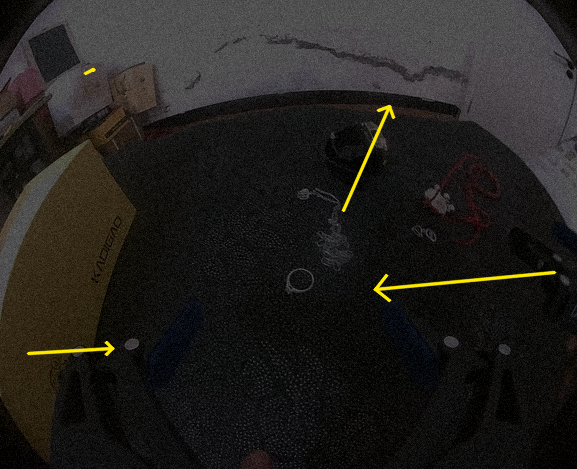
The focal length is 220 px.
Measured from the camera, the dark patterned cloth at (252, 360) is 13 cm away.
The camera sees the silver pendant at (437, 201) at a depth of 18 cm.
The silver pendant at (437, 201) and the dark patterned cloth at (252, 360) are 22 cm apart.
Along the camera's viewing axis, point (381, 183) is 21 cm out.
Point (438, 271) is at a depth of 15 cm.
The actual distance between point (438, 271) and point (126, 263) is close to 29 cm.
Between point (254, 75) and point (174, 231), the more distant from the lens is point (254, 75).
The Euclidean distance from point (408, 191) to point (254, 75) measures 138 cm.
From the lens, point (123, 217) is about 19 cm away.
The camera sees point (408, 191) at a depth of 20 cm.
